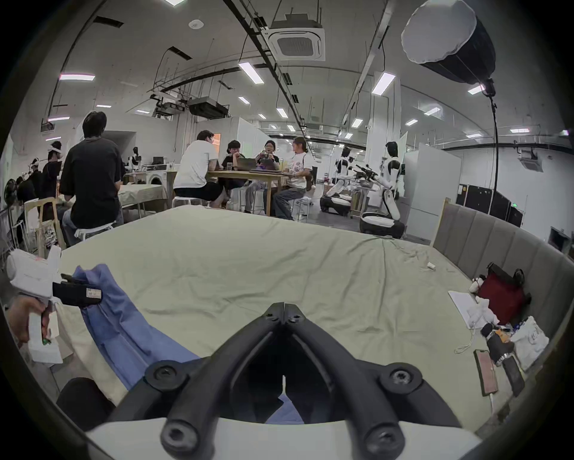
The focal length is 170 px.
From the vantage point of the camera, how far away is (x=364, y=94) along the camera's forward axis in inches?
187.45

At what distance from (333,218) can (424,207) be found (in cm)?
182.2

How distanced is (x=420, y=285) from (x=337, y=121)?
8.889 meters

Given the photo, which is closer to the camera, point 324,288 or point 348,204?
point 324,288

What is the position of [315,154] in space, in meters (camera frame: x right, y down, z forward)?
(1.393, -3.704, 7.739)

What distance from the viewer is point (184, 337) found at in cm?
25.7

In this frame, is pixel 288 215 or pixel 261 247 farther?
pixel 288 215

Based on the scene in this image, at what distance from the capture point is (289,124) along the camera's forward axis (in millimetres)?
7394

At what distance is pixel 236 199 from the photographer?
10.602 feet

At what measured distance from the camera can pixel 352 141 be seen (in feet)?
23.396

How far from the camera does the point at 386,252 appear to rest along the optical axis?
2.616ft

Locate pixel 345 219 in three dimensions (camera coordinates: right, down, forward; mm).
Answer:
(1227, -233, 3440)

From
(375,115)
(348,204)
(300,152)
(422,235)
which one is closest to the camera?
(300,152)

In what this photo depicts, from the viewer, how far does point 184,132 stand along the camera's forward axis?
5.752 metres

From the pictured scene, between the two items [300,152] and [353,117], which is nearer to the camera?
[300,152]

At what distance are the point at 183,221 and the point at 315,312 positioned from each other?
89.1 cm

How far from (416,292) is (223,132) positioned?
7.909m

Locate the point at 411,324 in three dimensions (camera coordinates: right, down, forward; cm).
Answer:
(33.8, 25.7, 33.5)

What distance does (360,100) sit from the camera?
5.061 meters

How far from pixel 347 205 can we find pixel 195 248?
349.0cm

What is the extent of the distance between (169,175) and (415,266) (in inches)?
113.79

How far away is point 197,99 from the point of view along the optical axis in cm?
458.6

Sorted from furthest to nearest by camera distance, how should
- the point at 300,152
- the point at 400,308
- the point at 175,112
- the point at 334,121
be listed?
the point at 334,121 → the point at 175,112 → the point at 300,152 → the point at 400,308
